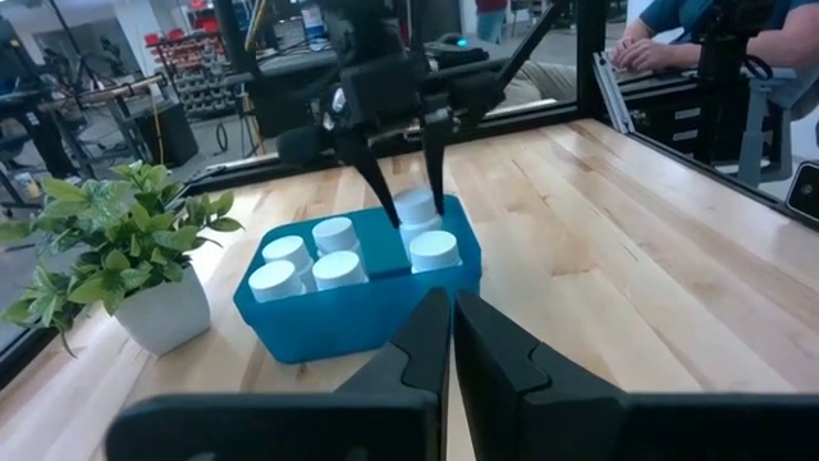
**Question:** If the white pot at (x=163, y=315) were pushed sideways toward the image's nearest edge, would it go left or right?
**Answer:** Left.

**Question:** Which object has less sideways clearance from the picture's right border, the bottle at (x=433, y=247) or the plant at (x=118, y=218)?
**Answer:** The bottle.

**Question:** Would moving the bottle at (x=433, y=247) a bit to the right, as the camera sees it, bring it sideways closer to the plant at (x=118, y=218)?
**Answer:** No.

